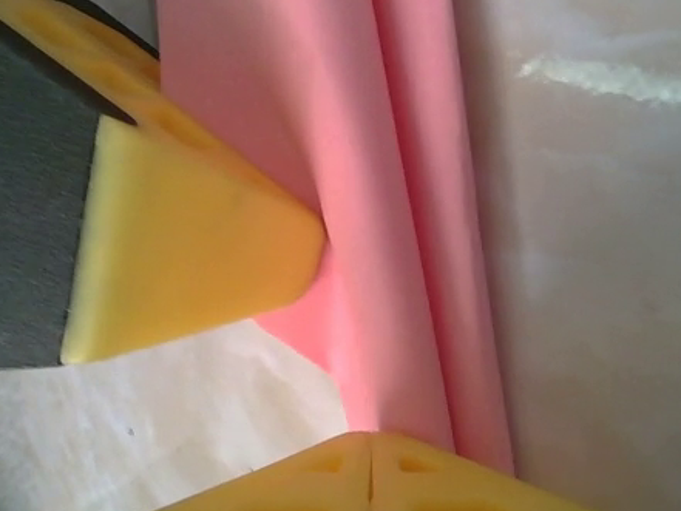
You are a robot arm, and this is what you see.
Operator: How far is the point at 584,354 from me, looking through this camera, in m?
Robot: It's about 0.080m away.
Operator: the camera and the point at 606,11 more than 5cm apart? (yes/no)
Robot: yes
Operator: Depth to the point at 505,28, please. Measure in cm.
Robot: Maybe 7.8cm.
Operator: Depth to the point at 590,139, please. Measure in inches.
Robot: Roughly 2.9in from the viewpoint.
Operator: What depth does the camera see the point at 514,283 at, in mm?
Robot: 85mm or so.
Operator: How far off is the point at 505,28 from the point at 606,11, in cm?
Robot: roughly 1.3cm
